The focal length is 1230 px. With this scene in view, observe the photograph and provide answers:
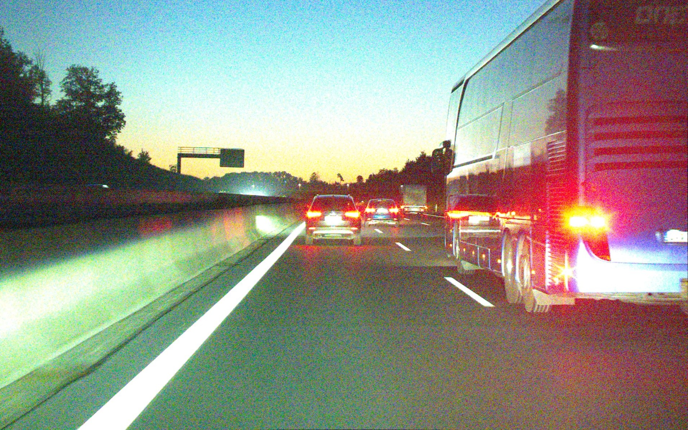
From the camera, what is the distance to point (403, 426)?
8125mm

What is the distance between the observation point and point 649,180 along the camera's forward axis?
1186 centimetres

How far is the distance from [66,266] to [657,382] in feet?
19.6

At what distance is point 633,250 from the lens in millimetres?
11801

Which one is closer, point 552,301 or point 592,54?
point 592,54

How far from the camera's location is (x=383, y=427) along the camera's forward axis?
7.94 meters

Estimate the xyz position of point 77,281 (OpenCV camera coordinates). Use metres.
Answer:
(-2.78, 0.74, 12.94)

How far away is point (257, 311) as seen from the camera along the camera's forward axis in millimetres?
15913

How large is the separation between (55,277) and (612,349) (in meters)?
5.54

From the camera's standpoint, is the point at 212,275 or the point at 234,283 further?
the point at 212,275

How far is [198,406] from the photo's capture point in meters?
8.68

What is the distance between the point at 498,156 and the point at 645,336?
657cm

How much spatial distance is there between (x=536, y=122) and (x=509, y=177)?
215 centimetres

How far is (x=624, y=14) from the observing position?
11.8 m

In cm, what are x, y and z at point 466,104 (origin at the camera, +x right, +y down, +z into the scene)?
(249, -211, 2462)

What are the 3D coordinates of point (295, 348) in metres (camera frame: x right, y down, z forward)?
(-0.45, 1.35, 12.06)

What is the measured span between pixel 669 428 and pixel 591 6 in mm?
5332

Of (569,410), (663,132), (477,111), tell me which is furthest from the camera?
(477,111)

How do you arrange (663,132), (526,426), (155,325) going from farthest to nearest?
(155,325) > (663,132) > (526,426)

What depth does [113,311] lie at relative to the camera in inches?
553

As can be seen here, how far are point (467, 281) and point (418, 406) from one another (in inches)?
500

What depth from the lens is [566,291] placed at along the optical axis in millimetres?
13940

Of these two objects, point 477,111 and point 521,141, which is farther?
point 477,111
